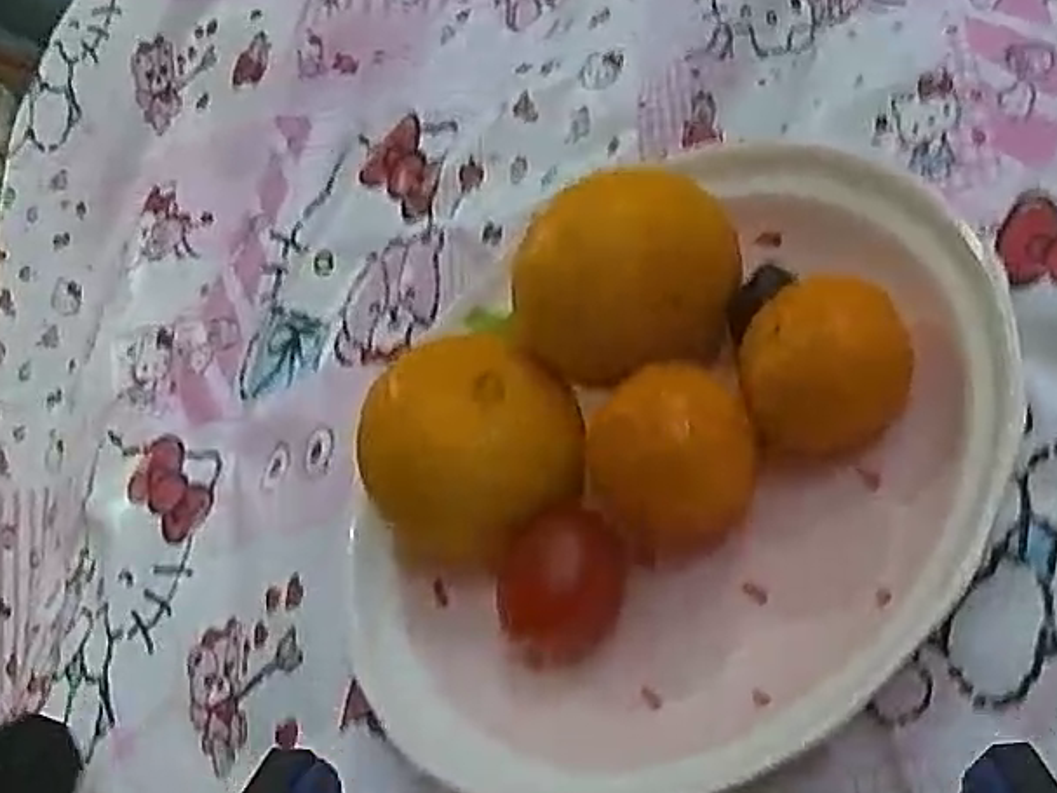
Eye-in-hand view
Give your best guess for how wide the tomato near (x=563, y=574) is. Measured across, the tomato near (x=563, y=574) comes to 0.03 m.
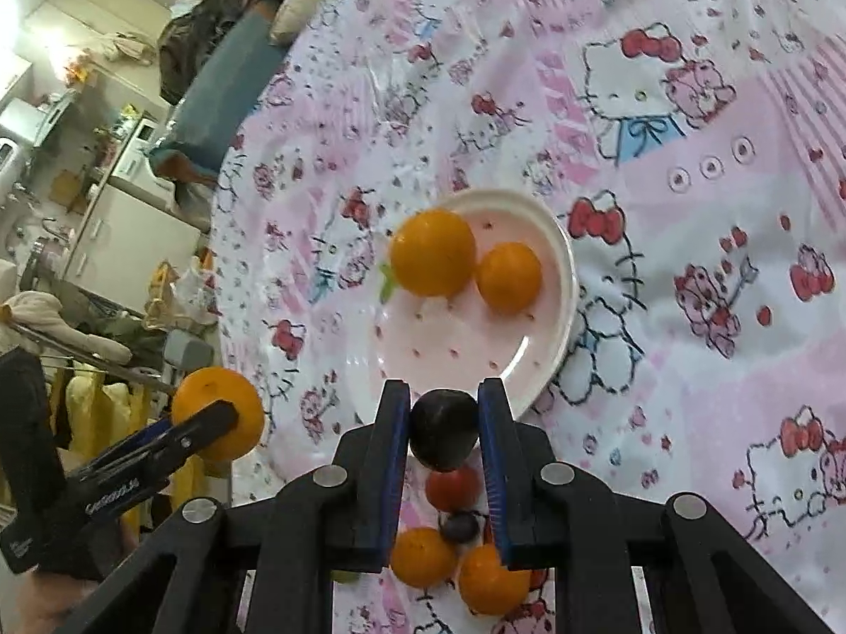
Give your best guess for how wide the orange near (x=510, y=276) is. Measured across, the orange near (x=510, y=276) comes to 0.04 m.
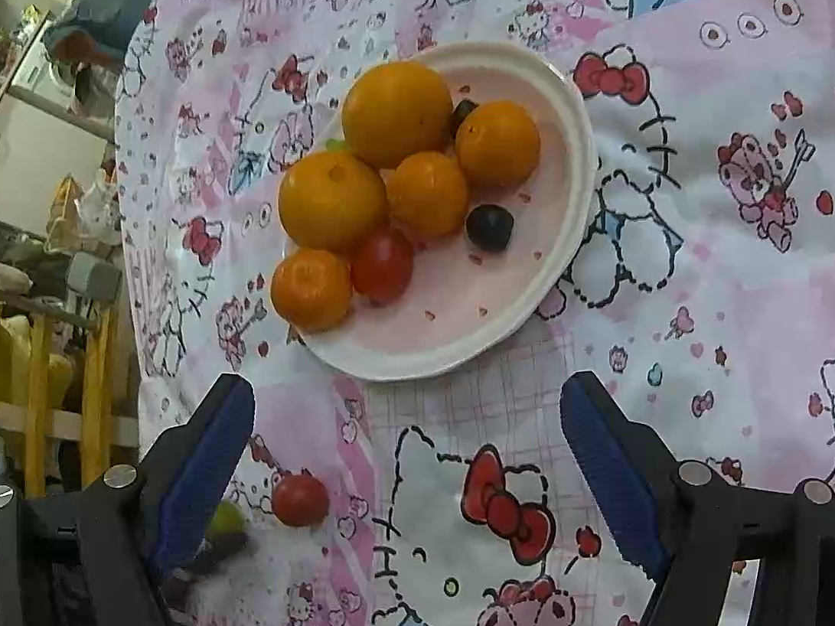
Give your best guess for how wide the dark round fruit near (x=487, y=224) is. Measured across, the dark round fruit near (x=487, y=224) comes to 0.02 m.
